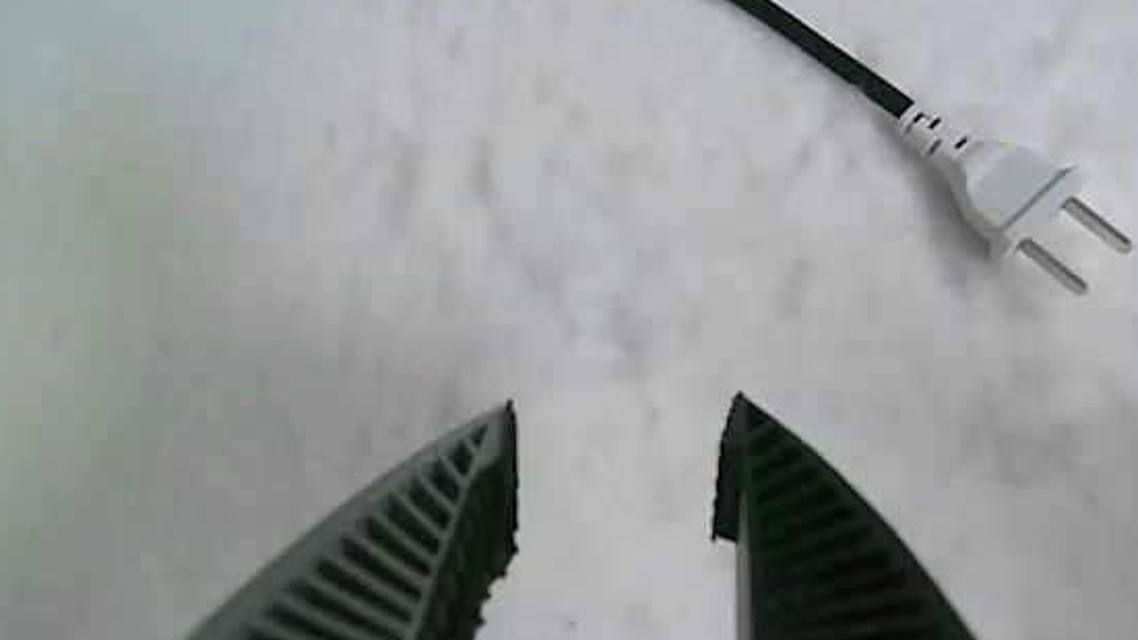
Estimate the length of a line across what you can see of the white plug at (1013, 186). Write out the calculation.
Actual size ≈ 2.2 cm
Endpoints: (989, 244), (1029, 149)
Size in pixels = √((1029 - 989)² + (244 - 149)²) = 103 px
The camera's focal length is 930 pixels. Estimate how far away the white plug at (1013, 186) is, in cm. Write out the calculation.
Distance from the camera = focal length · actual size / size in pixels = 930 · 2.2 / 103 = 19.9 cm
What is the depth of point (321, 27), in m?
0.243
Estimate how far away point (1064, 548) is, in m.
0.182
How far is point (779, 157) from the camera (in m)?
0.214
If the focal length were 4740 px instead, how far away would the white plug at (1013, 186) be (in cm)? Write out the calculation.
Distance from the camera = focal length · actual size / size in pixels = 4740 · 2.2 / 103 = 101.2 cm
